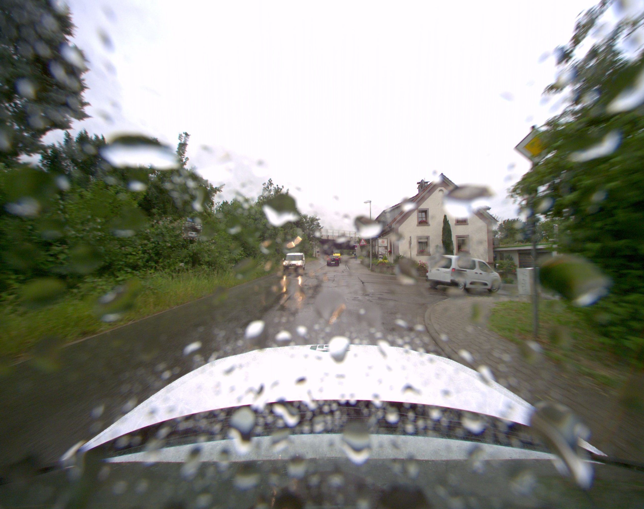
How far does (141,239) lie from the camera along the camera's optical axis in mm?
8182

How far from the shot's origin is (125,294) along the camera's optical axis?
6311mm

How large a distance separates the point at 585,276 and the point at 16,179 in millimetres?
10272

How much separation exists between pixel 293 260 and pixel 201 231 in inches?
418

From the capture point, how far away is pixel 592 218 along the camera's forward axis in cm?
273

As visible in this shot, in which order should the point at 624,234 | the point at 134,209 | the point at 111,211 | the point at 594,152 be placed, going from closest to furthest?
1. the point at 594,152
2. the point at 624,234
3. the point at 111,211
4. the point at 134,209

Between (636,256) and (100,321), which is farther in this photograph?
(100,321)

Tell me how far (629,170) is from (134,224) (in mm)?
13144

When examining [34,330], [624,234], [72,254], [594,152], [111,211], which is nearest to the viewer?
[594,152]

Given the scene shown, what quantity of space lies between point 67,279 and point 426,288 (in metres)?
13.0

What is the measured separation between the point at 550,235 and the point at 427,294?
287 inches

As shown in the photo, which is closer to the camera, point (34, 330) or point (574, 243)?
point (574, 243)

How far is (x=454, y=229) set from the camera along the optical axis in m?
22.8

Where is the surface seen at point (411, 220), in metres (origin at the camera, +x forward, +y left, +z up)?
(23.16, -8.21, 3.12)

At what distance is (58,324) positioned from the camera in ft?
14.9

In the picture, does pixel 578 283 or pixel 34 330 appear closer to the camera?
pixel 578 283

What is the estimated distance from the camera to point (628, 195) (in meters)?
2.36

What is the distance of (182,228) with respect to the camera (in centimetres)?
1036

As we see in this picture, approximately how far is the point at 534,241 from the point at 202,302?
993 cm

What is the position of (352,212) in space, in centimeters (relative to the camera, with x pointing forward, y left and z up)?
(2280, -250, 383)

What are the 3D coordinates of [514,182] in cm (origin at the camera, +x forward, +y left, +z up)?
(304, -238, 89)

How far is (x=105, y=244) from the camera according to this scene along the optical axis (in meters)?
7.55

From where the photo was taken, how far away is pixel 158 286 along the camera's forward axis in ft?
24.1
